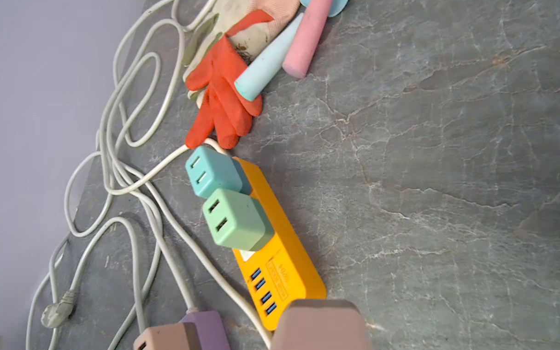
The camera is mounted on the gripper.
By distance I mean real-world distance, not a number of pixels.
Now find how far the spot at pixel (269, 29) is from the spot at pixel (397, 318). Answer in a sentence.
Measured in 3D, the distance from the spot at pixel (397, 318) to the spot at pixel (269, 29) is 30.9 cm.

Are the camera and the spot at pixel (263, 157) separated by more than 70 cm?
no

how far is the spot at pixel (150, 331) from the spot at pixel (492, 71) in real life
Answer in a sentence.
From the spot at pixel (492, 71) to the spot at pixel (150, 331) it is 32.7 cm.

The spot at pixel (150, 331) — depth? Answer in a sentence.
The camera sees the spot at pixel (150, 331) at a depth of 26.4 cm.

Check which of the spot at pixel (456, 58) and the spot at pixel (269, 29) is farther from the camera. Answer in a sentence.
Out of the spot at pixel (456, 58) and the spot at pixel (269, 29), the one further from the camera is the spot at pixel (269, 29).

Can you tell how far the spot at pixel (523, 91) is from the camera? Answer in a sentence.
The depth of the spot at pixel (523, 91) is 19.8 cm.

does the spot at pixel (492, 71) sit further than 50 cm away from the lens
no

